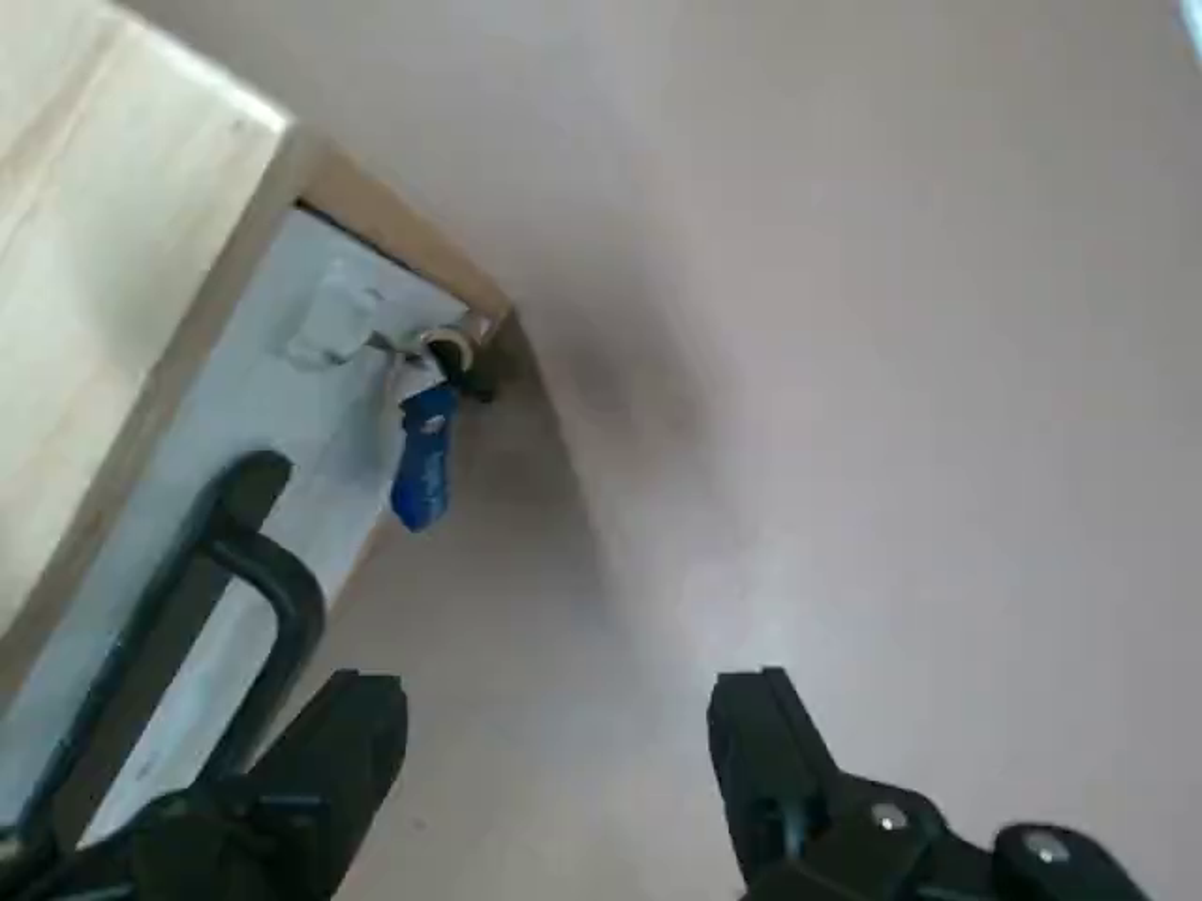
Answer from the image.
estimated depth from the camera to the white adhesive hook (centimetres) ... 16.5
